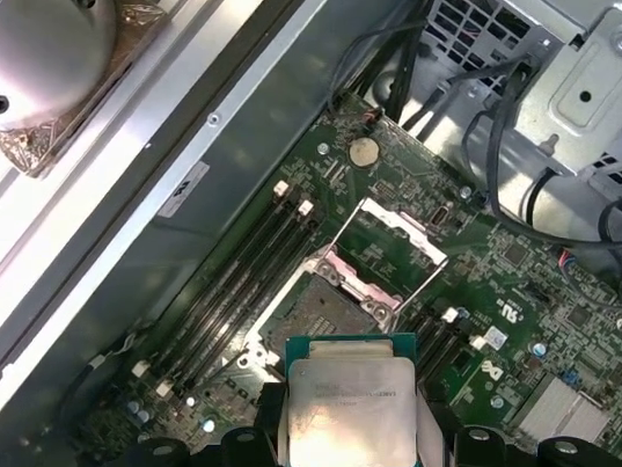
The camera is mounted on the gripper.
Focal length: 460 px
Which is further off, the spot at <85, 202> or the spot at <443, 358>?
The spot at <85, 202>
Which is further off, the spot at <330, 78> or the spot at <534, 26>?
The spot at <330, 78>
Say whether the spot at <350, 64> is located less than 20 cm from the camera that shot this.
No
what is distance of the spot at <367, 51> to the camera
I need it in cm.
31.4 cm
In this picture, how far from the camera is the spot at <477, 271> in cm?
30.5 cm
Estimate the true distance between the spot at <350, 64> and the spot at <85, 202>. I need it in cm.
21.9 cm
